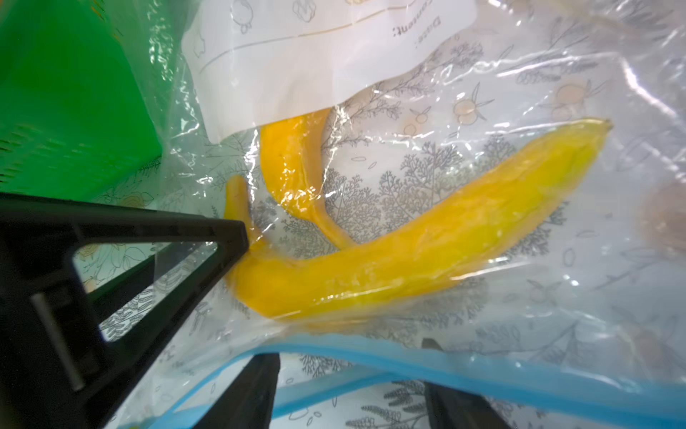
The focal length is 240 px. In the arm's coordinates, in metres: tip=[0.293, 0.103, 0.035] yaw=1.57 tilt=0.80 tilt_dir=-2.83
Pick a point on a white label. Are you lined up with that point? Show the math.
White label: pixel (279, 58)
Going straight down, the gripper lands at: (362, 342)
Error right in the image ≈ -0.031 m
Error up in the image ≈ 0.130 m
Image right, in the arm's axes = (cos(yaw), sin(yaw)) = (cos(1.57), sin(1.57)) = (0.001, 1.000)
Image up, in the arm's axes = (-sin(yaw), cos(yaw)) = (-1.000, 0.001)
Move = error right × image right + error up × image up = -0.031 × (0.001, 1.000) + 0.130 × (-1.000, 0.001) = (-0.130, -0.031) m
Goal = tip + move = (0.293, 0.103) + (-0.130, -0.031) = (0.163, 0.072) m
Length of the move = √((-0.130)² + (-0.031)²) = 0.134 m
Lined up (within 0.02 m)? 0.134 ≥ 0.02, so no
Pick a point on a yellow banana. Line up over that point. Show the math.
Yellow banana: pixel (291, 137)
Going straight down, the gripper lands at: (362, 342)
Error right in the image ≈ -0.030 m
Error up in the image ≈ 0.096 m
Image right, in the arm's axes = (cos(yaw), sin(yaw)) = (cos(1.57), sin(1.57)) = (0.001, 1.000)
Image up, in the arm's axes = (-sin(yaw), cos(yaw)) = (-1.000, 0.001)
Move = error right × image right + error up × image up = -0.030 × (0.001, 1.000) + 0.096 × (-1.000, 0.001) = (-0.096, -0.030) m
Goal = tip + move = (0.293, 0.103) + (-0.096, -0.030) = (0.197, 0.073) m
Length of the move = √((-0.096)² + (-0.030)²) = 0.101 m
Lined up before moving (within 0.02 m)? 0.101 ≥ 0.02, so no
